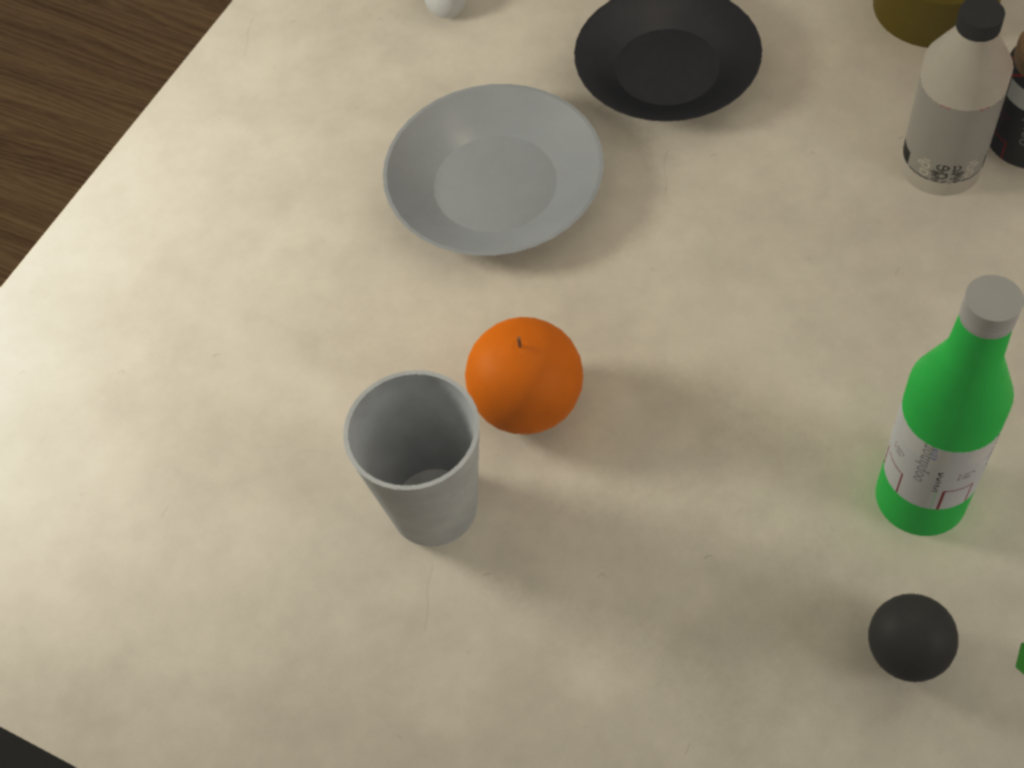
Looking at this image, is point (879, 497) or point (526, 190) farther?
point (526, 190)

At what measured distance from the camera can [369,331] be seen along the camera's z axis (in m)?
1.04

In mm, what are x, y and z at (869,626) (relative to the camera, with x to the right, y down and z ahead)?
(220, 149, 856)

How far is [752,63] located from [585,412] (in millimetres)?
339

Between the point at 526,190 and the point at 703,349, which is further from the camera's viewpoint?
the point at 526,190

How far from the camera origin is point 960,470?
837 mm

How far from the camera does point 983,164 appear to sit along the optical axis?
1.05 meters

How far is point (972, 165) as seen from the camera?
3.389ft

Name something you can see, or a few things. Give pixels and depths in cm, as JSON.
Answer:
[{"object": "plate", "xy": [668, 57], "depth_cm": 115.1}, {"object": "bottle", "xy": [951, 414], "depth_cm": 79.2}]

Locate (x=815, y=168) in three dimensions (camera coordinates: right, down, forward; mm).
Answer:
(236, -168, 1083)

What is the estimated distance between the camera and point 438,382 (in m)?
0.89

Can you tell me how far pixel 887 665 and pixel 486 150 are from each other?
51.4 centimetres

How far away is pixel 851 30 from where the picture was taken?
3.789 feet

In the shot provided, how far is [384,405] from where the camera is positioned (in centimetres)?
89.9

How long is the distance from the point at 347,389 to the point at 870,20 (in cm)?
53.9

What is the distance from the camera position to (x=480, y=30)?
3.906ft

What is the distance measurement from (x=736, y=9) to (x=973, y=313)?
501 mm
